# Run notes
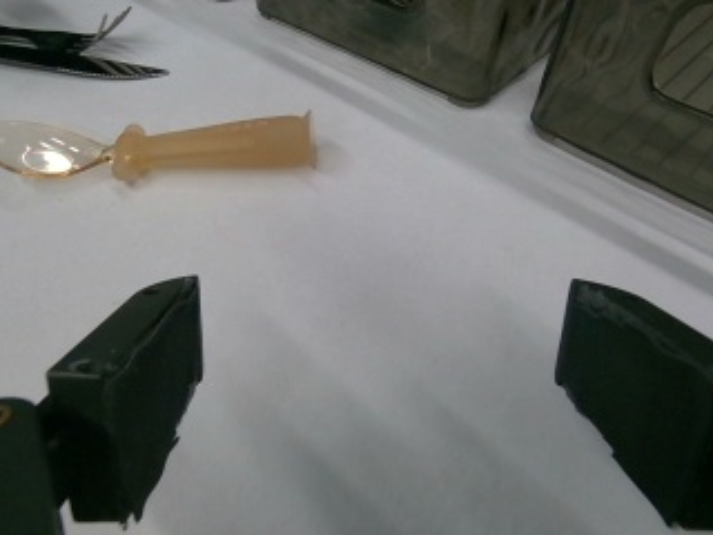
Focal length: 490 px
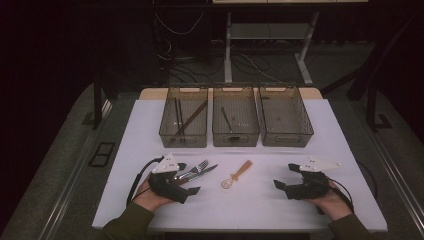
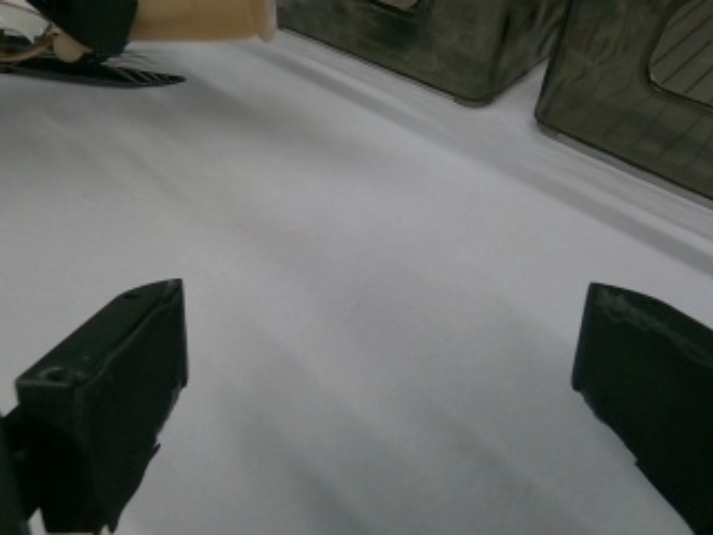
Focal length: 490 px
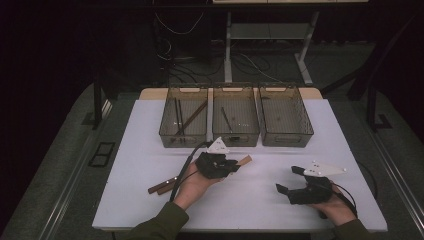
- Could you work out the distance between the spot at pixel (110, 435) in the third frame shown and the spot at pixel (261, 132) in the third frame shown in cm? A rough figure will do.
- around 17 centimetres
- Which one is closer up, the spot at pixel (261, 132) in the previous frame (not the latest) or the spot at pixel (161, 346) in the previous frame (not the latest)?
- the spot at pixel (161, 346) in the previous frame (not the latest)
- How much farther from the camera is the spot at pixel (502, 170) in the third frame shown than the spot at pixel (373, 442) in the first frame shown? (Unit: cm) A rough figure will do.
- 7 centimetres
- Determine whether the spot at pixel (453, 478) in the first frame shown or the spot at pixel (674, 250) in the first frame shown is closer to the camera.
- the spot at pixel (453, 478) in the first frame shown
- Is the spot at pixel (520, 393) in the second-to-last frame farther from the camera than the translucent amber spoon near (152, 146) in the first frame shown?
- no
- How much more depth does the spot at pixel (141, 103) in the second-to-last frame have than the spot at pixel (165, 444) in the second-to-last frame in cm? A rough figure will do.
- around 11 centimetres
